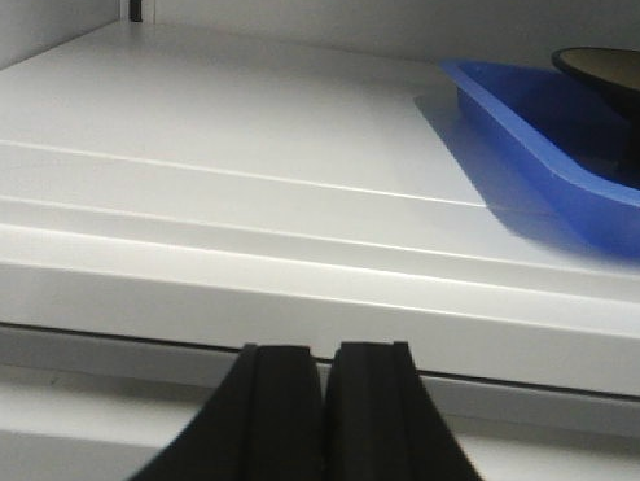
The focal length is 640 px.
The estimated depth of the spot at pixel x=542, y=154 from the camera is 25.7cm.
The camera sees the spot at pixel x=448, y=302 at a depth of 20.1cm.
Between the spot at pixel x=7, y=211 and the spot at pixel x=385, y=411, the one lying at greater depth is the spot at pixel x=7, y=211.
The estimated depth of the spot at pixel x=590, y=184 from the camera is 22.9cm.
The camera sees the spot at pixel x=407, y=319 at a depth of 19.6cm.
The spot at pixel x=248, y=201 sits 24.3cm from the camera.
Measured in 3D, the distance from the spot at pixel x=248, y=201 to the spot at pixel x=407, y=319 is 8.2cm.
